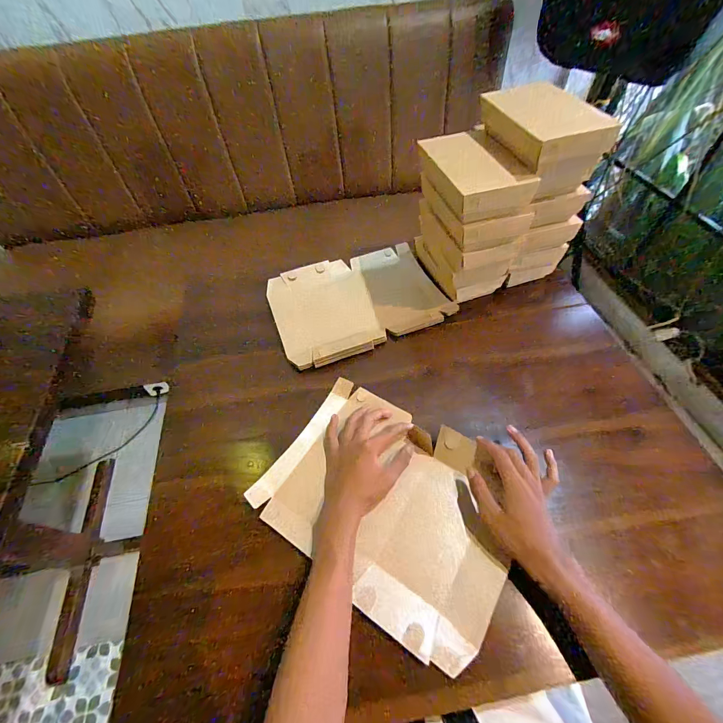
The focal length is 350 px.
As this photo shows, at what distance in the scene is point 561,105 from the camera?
0.49 meters

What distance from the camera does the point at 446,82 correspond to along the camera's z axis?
1.19 metres

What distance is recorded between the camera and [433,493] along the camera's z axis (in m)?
0.48

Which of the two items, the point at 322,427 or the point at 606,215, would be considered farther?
the point at 606,215

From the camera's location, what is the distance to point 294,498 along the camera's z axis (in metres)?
0.48

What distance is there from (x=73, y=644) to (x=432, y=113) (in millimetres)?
2059

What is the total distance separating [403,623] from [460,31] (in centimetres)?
154.2

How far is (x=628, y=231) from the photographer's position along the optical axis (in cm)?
142.4

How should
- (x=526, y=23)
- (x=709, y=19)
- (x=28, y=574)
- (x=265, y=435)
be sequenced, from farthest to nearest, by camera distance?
1. (x=526, y=23)
2. (x=28, y=574)
3. (x=709, y=19)
4. (x=265, y=435)

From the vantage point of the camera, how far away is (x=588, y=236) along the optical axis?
158.1 centimetres

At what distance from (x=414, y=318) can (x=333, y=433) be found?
0.28m

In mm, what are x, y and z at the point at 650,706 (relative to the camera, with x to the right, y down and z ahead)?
(267, 317, 318)

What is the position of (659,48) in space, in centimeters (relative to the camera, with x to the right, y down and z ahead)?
(74.7, -78.5, 86.6)

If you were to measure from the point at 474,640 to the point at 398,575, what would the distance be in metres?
0.10

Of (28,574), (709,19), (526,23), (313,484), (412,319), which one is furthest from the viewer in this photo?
(526,23)

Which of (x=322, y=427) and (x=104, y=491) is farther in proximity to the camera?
(x=104, y=491)

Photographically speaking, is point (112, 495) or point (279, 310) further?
point (112, 495)

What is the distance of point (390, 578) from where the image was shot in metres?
0.42

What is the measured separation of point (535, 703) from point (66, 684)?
1.30 metres

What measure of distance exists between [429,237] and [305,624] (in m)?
0.69

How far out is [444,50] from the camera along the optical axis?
1131 millimetres

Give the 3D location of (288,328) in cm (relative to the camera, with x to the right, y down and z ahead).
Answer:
(-13.4, -6.0, 63.2)

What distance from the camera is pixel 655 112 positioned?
4.038ft
